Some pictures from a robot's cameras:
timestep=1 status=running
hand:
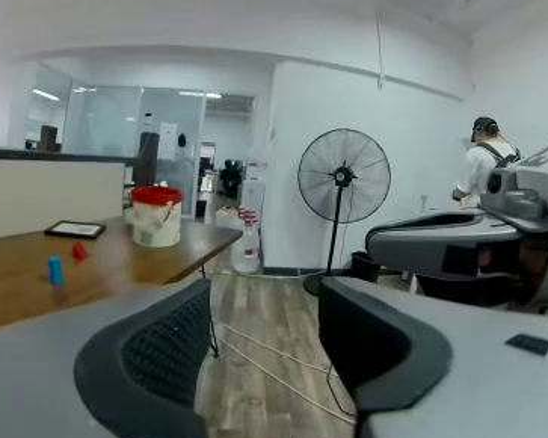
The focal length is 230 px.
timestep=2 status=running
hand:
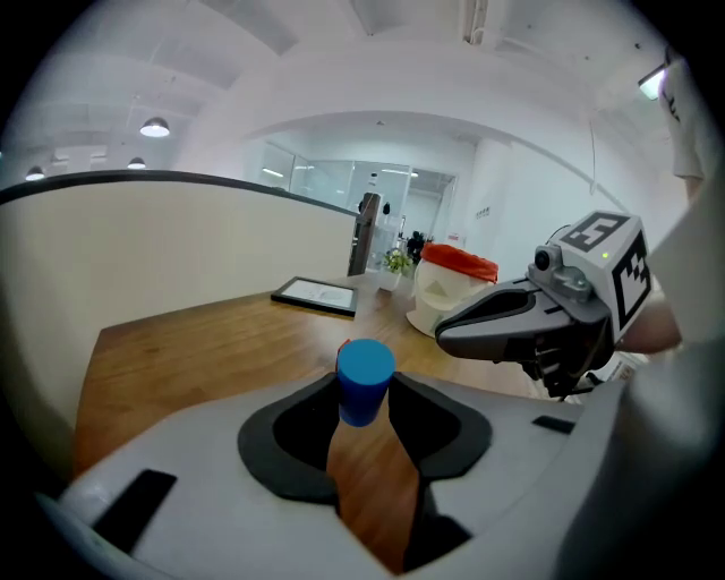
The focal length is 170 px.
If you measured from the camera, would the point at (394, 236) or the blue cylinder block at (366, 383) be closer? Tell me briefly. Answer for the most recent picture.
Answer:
The blue cylinder block at (366, 383), it seems.
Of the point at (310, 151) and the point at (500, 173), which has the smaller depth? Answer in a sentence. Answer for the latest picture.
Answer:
The closer one is the point at (500, 173).
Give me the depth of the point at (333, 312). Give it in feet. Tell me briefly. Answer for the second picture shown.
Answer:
Maybe 1.3 ft.
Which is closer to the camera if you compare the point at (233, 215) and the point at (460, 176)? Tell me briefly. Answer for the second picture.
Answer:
The point at (233, 215), I think.
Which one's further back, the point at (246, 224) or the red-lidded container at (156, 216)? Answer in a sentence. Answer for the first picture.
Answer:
The point at (246, 224) sits farther back.
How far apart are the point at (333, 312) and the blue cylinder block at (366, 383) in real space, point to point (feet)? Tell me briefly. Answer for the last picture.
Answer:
Looks like 1.0 ft.
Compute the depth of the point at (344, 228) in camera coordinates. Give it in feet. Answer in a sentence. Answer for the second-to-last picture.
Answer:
That's 7.3 ft.
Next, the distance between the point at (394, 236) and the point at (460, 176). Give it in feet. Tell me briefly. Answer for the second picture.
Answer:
Close to 5.8 ft.
